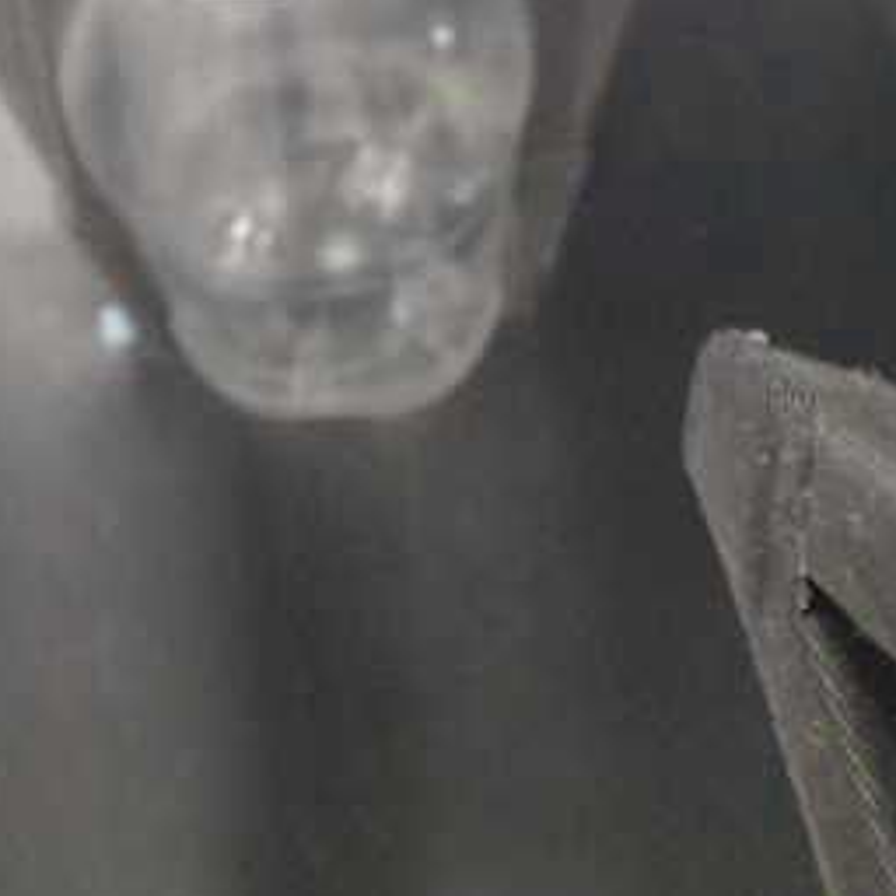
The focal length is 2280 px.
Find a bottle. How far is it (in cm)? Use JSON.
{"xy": [295, 78], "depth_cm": 28.8}
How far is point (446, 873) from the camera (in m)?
0.407
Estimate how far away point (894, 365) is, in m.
0.420
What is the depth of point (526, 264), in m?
0.390
